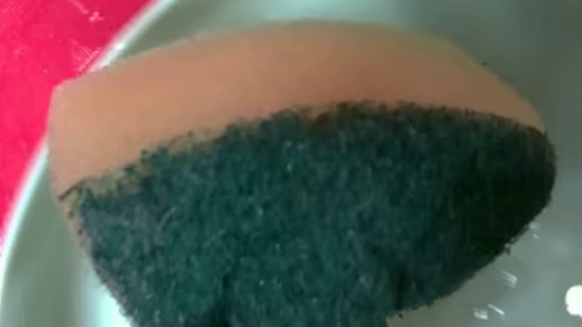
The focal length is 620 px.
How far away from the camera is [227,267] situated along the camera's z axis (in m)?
0.070

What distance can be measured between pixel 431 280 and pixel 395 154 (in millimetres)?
19

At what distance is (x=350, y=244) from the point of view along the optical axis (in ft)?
0.232

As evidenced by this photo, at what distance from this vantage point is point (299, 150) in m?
0.067

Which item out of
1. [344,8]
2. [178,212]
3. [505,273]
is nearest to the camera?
[178,212]

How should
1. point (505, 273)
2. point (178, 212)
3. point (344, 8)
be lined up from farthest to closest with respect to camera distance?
point (505, 273), point (344, 8), point (178, 212)

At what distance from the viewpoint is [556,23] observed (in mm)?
108

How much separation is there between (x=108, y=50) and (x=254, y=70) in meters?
0.045

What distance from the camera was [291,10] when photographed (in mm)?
103

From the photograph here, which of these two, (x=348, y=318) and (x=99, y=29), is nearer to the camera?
(x=348, y=318)

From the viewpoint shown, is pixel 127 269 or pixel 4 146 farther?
pixel 4 146

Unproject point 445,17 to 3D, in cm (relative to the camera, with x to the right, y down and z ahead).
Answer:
(2.7, -2.6, 10.7)

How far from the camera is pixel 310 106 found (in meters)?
0.068

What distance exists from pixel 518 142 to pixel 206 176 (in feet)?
0.131

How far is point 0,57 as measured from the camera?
0.105 metres

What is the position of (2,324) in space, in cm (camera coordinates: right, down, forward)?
(-5.3, 3.0, 11.9)

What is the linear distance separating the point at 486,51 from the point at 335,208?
57 millimetres

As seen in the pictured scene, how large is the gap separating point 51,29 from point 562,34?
9.0 cm

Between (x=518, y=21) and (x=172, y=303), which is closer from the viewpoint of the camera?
(x=172, y=303)

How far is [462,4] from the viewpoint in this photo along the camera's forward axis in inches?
4.16

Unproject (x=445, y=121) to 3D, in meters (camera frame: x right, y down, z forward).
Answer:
(0.018, -0.005, 0.071)

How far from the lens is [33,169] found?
0.113 metres
